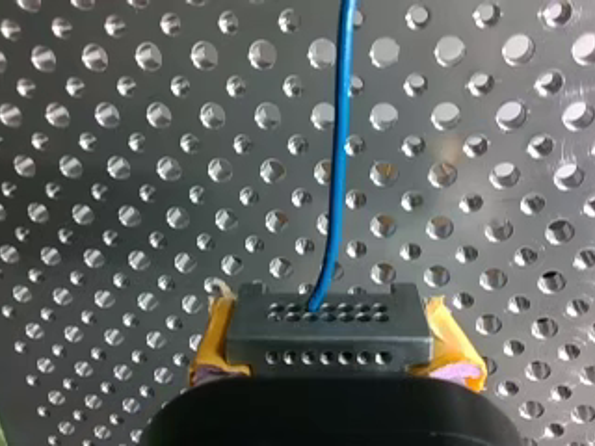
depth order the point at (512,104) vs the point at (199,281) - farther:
The point at (199,281).
